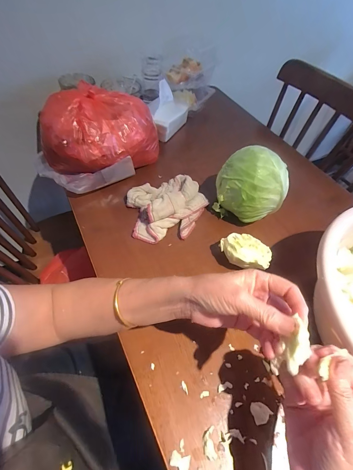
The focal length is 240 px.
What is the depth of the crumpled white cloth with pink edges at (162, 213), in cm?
47.6
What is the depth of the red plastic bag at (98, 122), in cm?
50.4
